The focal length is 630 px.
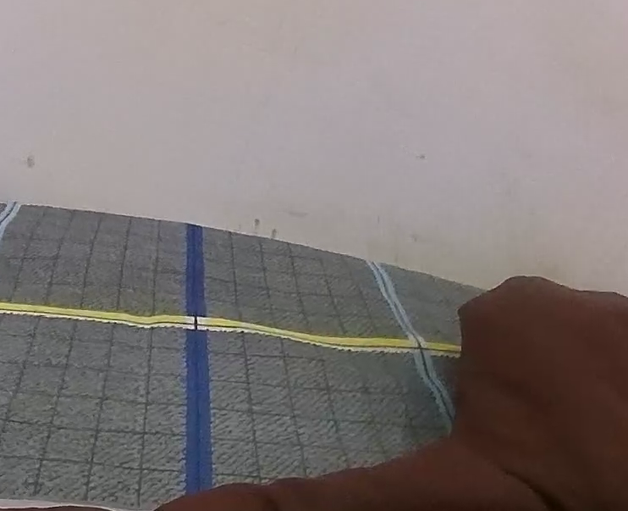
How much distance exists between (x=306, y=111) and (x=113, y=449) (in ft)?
0.740

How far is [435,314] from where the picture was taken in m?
0.345

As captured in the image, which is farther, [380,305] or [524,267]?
[524,267]

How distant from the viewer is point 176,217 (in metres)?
0.373

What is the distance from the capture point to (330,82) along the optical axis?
354 millimetres

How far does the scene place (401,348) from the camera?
0.306 metres

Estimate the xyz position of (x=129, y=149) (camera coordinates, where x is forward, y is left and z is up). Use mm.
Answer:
(357, 106, 65)

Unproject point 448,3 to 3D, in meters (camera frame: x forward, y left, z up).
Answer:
(0.339, -0.077, 0.148)

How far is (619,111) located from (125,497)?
1.185 ft

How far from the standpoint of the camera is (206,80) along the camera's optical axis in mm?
347

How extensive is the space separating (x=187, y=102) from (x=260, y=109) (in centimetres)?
4.1

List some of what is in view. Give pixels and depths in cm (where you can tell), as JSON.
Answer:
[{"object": "wall", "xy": [278, 36], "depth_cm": 34.1}, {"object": "maroon garment", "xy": [575, 434]}, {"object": "checked bedspread", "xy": [75, 349], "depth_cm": 24.7}]

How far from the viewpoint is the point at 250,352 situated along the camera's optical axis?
0.903ft

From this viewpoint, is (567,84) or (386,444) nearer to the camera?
(386,444)

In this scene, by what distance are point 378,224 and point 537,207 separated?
10.6 cm

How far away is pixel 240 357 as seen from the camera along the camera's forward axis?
0.270 meters

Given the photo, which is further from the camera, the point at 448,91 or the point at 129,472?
the point at 448,91

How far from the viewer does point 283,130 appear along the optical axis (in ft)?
1.188
